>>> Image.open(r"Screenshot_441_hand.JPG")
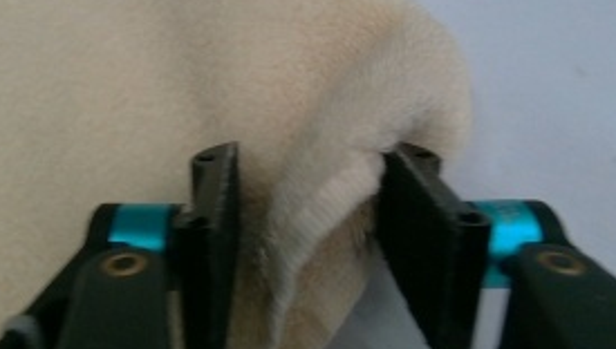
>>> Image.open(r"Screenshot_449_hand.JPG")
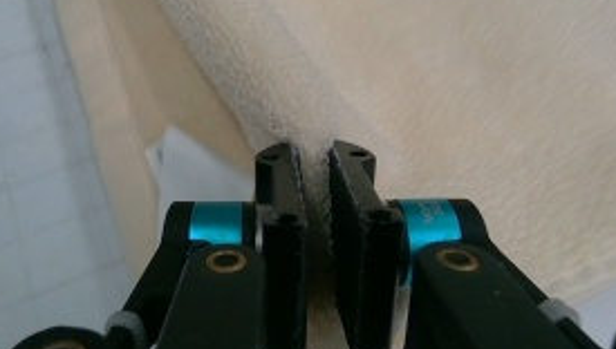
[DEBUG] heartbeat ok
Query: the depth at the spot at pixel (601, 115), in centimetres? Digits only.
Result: 18.6
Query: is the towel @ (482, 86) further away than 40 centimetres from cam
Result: no
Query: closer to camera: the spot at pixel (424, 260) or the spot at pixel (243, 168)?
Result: spot at pixel (424, 260)
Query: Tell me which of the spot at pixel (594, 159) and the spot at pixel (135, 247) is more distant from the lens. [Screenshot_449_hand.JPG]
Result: spot at pixel (594, 159)
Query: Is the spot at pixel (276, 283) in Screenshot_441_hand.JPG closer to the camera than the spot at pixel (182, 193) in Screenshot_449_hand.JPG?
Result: yes
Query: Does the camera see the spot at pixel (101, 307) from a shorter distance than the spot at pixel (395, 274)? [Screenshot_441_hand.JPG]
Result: yes
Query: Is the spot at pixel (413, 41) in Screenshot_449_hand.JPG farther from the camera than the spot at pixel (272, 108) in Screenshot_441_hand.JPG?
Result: yes
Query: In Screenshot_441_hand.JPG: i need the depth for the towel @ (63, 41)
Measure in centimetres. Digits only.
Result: 11.4
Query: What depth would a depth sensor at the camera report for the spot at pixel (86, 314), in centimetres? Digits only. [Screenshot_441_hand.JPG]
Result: 5.7
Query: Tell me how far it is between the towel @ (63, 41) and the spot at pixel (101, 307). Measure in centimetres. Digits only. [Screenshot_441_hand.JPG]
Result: 8.3
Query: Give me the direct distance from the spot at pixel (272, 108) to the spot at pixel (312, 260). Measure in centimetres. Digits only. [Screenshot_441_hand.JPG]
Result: 3.2
